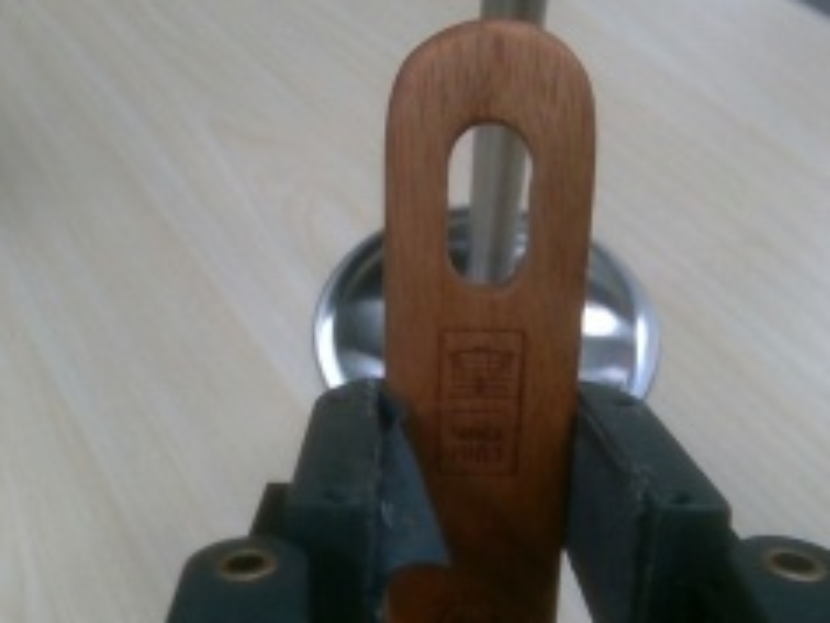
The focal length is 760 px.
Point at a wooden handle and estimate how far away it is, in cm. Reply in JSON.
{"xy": [481, 337], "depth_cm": 9.0}
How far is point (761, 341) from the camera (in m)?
0.325
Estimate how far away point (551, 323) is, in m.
0.089
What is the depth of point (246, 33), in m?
0.453
